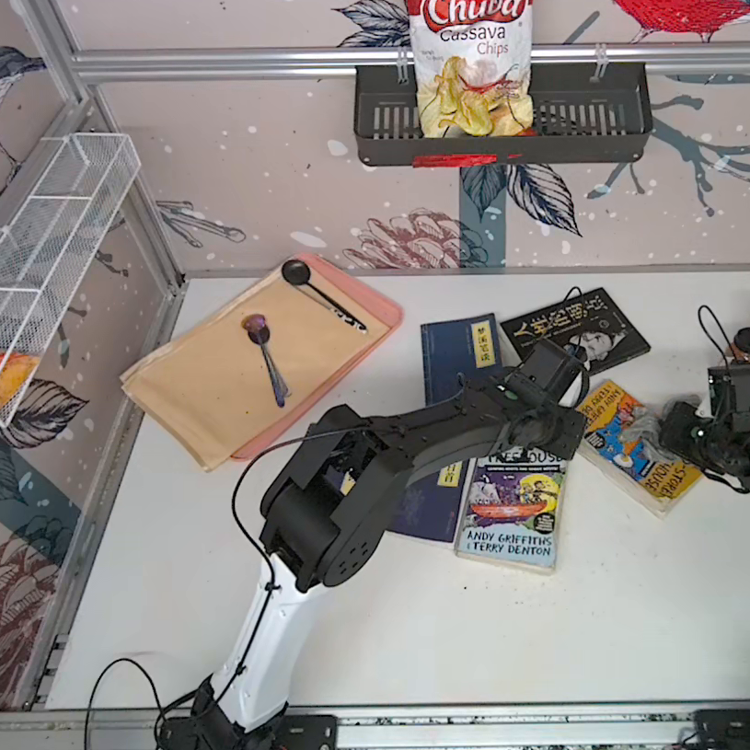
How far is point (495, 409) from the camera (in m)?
0.709
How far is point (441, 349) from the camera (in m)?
1.107
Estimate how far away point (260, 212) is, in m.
1.188
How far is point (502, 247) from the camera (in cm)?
125.0
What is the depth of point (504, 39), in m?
0.833
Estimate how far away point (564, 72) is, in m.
0.933
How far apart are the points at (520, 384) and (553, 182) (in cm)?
50.8
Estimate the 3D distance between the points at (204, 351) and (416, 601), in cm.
54.5
